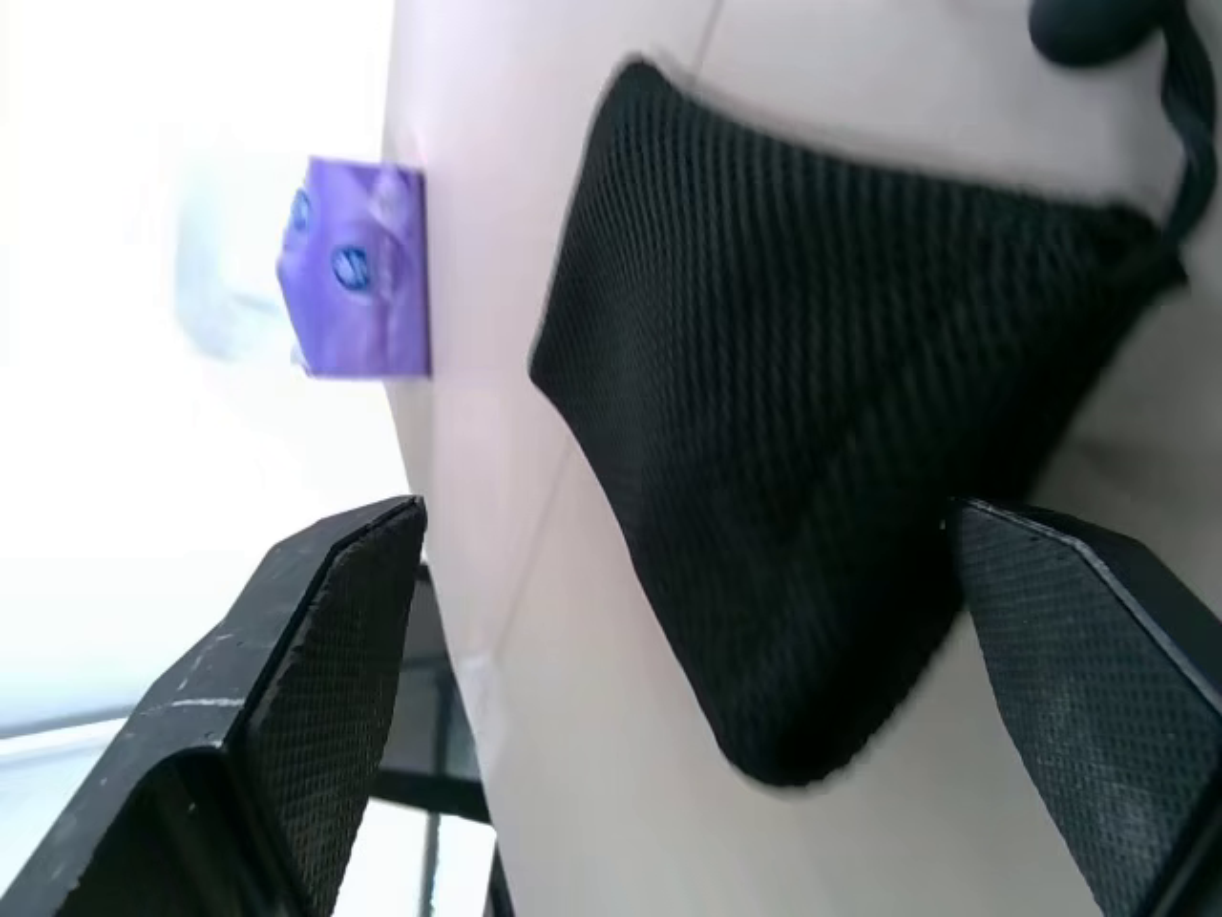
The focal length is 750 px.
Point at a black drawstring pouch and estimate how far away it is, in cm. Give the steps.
Position in the image: (799, 344)
Edges: (742, 768), (897, 170)
Span in pixels = √((897 − 742)² + (768 − 170)²) = 618 px
True span ≈ 9.0 cm
Distance from the camera = focal length × true span / span in pixels = 750 × 9.0 / 618 = 10.9 cm
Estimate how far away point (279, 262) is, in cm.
37.8
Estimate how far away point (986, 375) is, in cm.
8.5
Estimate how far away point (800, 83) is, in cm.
12.9
